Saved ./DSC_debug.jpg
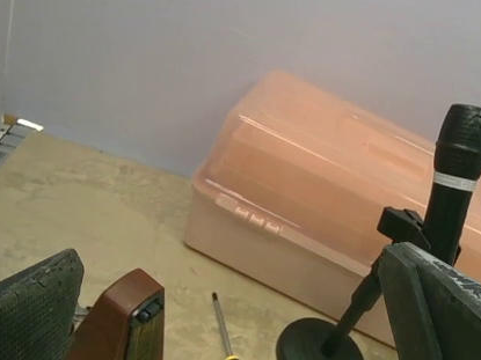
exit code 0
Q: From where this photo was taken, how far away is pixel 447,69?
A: Depth: 692mm.
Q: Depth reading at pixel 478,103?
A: It's roughly 715mm from the lens.
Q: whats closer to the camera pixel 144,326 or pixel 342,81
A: The nearer one is pixel 144,326.
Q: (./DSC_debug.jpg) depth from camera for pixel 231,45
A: It's roughly 691mm from the lens.
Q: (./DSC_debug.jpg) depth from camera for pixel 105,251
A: Depth: 614mm.
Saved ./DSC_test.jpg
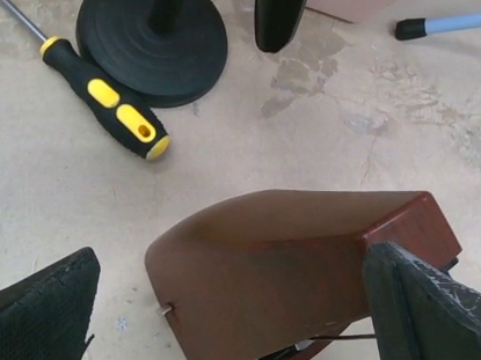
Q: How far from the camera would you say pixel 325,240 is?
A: That's 173mm.
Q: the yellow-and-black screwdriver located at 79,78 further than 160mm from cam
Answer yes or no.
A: Yes
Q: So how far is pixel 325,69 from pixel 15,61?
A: 238mm
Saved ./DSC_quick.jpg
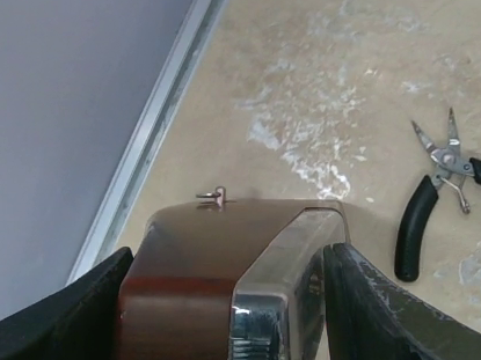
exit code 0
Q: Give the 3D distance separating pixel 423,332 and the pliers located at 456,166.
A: They're about 208mm apart.
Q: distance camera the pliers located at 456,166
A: 267mm.
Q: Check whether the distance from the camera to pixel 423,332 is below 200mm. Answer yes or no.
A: Yes
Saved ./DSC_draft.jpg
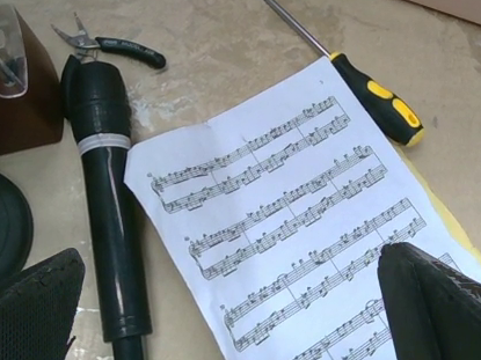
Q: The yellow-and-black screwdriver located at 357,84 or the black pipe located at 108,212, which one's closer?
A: I'd say the black pipe.
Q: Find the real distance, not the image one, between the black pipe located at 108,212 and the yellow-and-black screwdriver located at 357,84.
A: It's about 222mm.
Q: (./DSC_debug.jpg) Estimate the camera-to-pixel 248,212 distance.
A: Looks like 575mm.
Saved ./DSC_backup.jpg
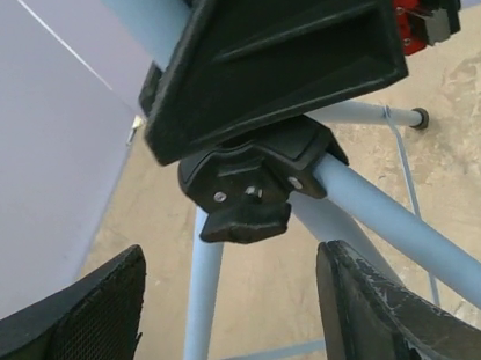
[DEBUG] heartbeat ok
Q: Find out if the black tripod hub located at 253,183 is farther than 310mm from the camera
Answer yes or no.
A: No
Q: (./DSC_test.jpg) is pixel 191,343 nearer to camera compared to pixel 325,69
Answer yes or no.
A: Yes
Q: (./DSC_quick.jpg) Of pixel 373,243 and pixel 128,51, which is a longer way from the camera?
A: Probably pixel 128,51.
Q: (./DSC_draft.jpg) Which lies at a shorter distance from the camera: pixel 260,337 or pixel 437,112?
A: pixel 260,337
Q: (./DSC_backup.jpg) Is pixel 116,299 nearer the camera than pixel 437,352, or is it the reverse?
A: Pixel 437,352 is closest.
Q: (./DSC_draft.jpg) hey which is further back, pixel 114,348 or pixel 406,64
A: I think pixel 406,64.
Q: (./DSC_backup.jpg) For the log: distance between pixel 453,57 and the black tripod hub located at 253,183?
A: About 408mm, straight-line.
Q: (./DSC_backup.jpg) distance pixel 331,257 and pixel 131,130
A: Roughly 716mm.
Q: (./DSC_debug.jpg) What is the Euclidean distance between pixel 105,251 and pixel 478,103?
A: roughly 562mm
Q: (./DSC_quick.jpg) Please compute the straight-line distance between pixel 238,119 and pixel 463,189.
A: Straight line: 140mm.
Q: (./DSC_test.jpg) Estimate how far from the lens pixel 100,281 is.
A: 314mm from the camera.
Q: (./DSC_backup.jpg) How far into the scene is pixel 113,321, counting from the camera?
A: Roughly 114mm from the viewpoint.
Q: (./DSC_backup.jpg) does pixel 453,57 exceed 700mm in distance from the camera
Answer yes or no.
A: No
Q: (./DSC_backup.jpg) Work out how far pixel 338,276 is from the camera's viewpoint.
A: Roughly 118mm from the viewpoint.
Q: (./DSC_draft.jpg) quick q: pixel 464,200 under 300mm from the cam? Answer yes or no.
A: No
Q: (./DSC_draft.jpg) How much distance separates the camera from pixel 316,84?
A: 418mm or so.
